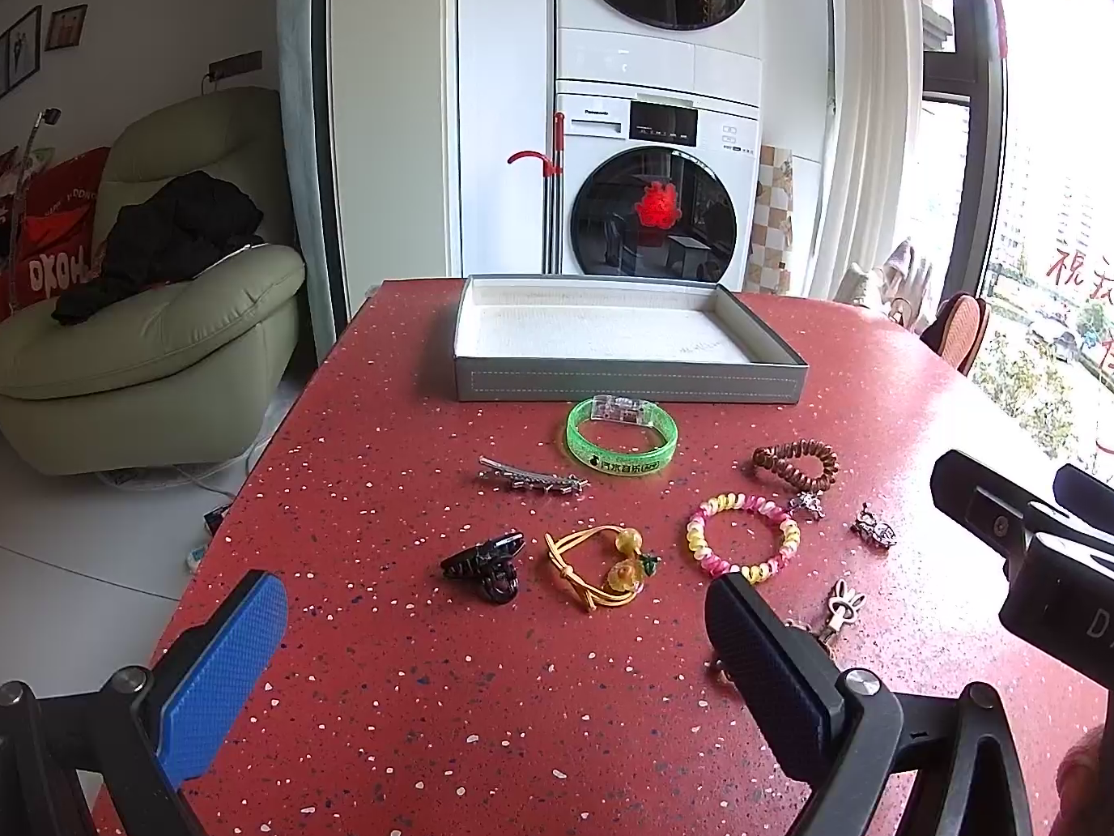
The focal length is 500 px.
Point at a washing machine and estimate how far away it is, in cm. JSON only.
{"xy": [616, 20], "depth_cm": 95.2}
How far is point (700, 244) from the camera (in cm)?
129.6
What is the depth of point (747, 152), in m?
1.12
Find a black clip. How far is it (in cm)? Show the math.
Location: (486, 565)
Opposite edges: (479, 543), (501, 603)
Size in the image = √((501 - 479)² + (603 - 543)²) = 64 px
Physical size ≈ 3.0 cm
Depth = focal length · physical size / size in the image = 500 · 3.0 / 64 = 23.4 cm
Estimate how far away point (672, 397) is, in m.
0.36
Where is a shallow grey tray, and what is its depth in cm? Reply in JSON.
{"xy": [530, 334], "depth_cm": 46.8}
